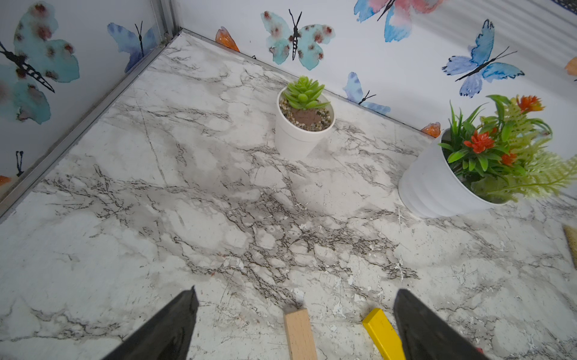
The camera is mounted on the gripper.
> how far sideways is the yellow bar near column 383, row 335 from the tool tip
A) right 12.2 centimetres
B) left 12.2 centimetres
A
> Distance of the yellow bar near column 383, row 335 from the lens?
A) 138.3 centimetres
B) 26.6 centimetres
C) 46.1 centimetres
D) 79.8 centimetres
B
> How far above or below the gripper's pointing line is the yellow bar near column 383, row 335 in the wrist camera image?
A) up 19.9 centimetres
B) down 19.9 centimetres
B
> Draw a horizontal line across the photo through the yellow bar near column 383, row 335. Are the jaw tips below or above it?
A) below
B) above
B
